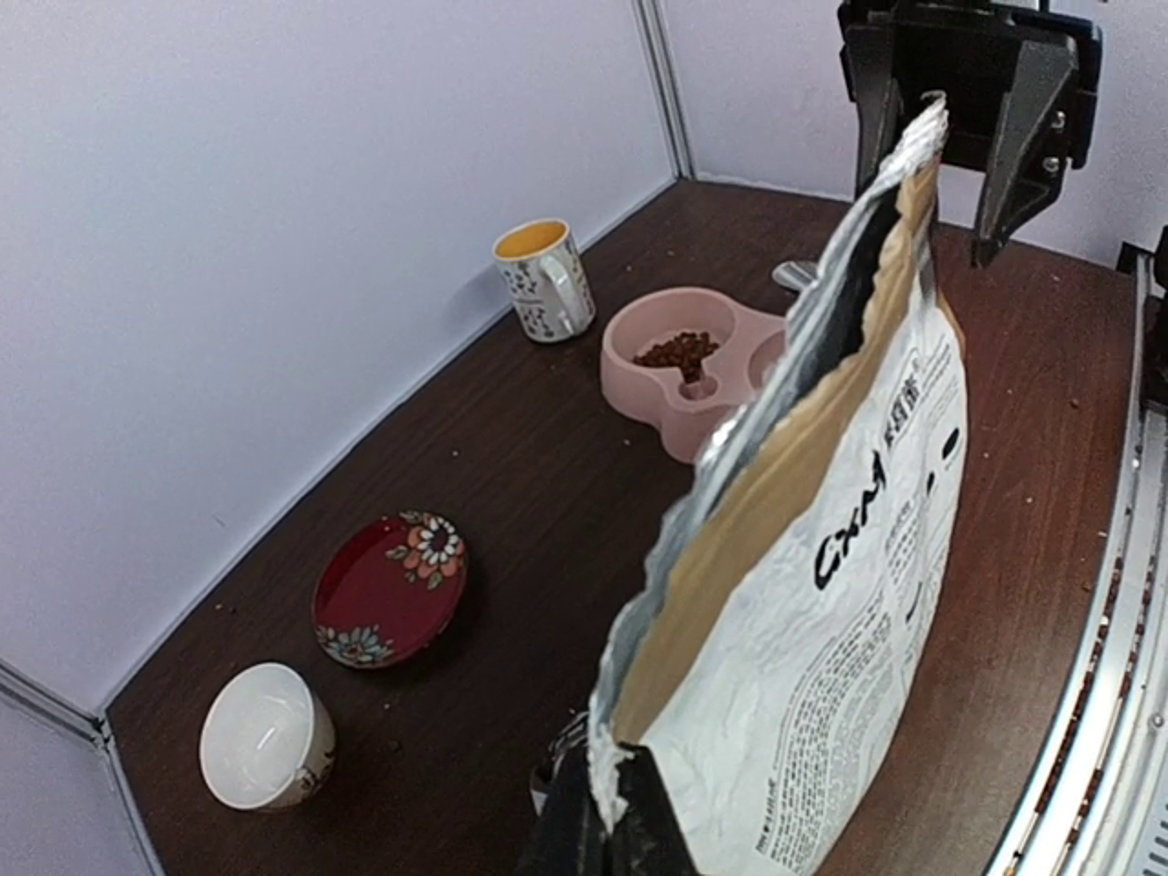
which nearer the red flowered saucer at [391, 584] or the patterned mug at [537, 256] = red flowered saucer
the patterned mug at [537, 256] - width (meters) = 0.081
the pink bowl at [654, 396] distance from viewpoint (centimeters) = 54.2
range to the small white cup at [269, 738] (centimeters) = 40.6
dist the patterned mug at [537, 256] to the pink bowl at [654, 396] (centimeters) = 19.7
